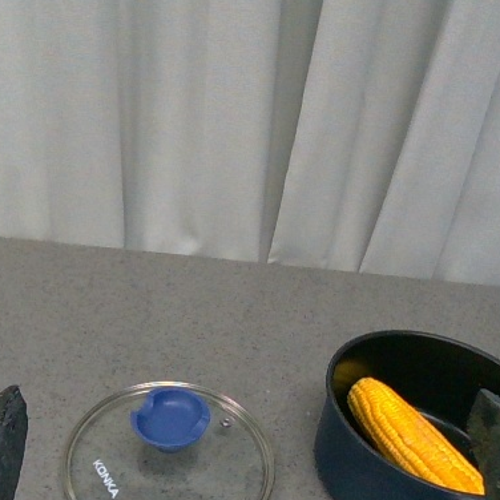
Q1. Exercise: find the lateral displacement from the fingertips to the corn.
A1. Probably 144 mm to the right.

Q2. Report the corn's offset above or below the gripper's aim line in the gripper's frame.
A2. Offset is 208 mm down.

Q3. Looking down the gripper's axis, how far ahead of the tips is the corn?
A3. 207 mm along the approach axis.

